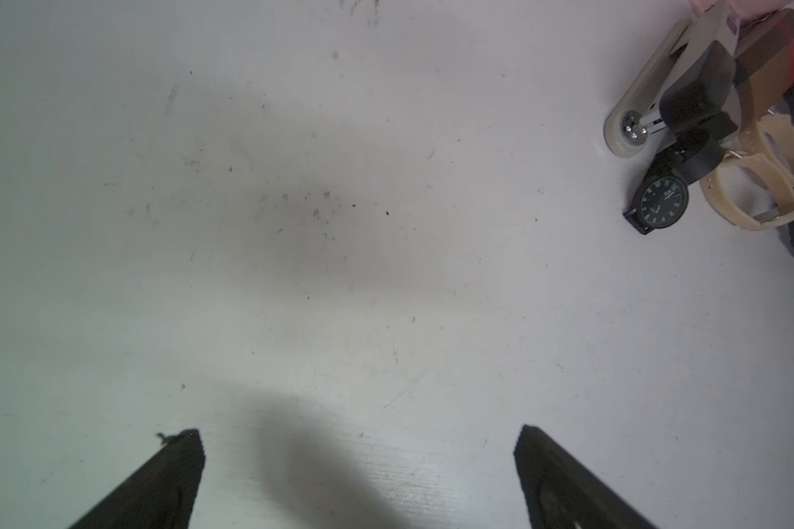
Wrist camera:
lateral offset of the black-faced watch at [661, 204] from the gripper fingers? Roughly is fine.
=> 24 centimetres to the right
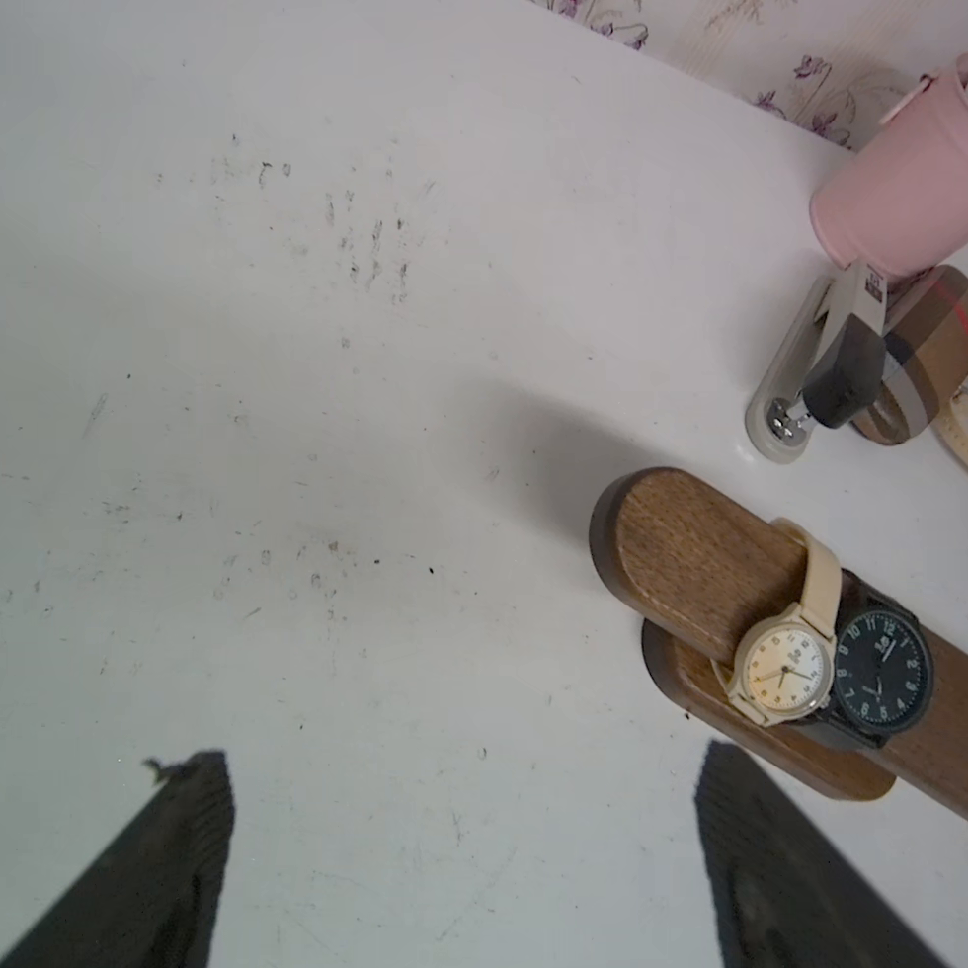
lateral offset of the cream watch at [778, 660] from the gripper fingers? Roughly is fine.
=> 10 centimetres to the right
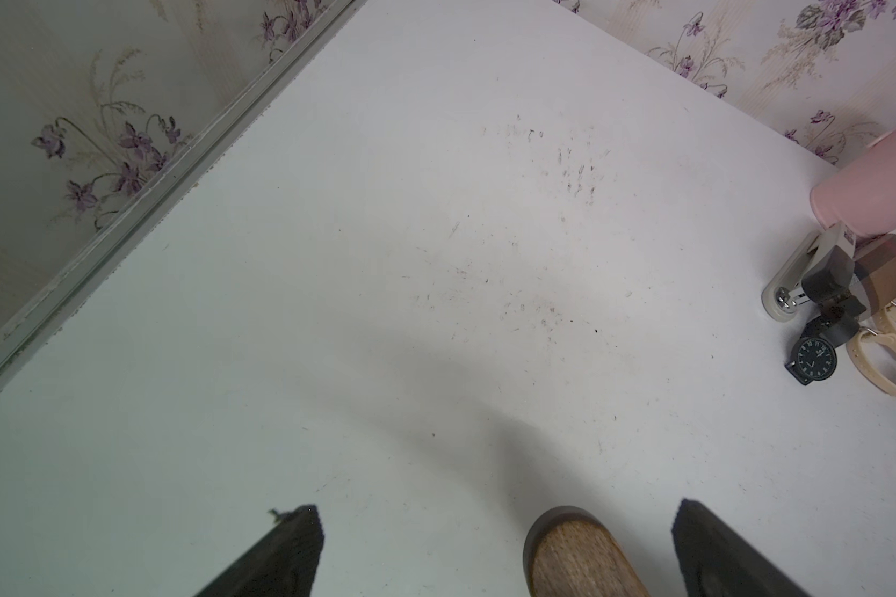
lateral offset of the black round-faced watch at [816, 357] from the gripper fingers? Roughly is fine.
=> 31 centimetres to the right
